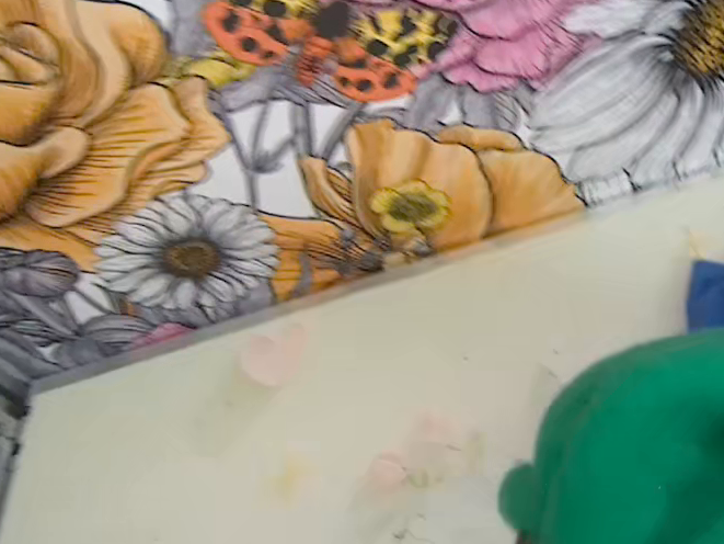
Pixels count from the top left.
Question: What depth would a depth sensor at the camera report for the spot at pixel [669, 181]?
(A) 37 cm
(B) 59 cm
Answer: (B)

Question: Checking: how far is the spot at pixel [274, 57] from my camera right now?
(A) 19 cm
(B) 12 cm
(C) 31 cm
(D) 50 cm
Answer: (D)

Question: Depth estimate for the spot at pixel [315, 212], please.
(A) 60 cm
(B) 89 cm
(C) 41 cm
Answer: (A)

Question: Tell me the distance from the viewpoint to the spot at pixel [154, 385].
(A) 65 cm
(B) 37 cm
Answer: (A)

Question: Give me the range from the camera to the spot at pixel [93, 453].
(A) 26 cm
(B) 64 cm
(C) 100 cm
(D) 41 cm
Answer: (B)

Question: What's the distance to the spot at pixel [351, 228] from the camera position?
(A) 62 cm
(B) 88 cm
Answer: (A)

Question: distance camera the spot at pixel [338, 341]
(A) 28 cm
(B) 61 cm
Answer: (B)

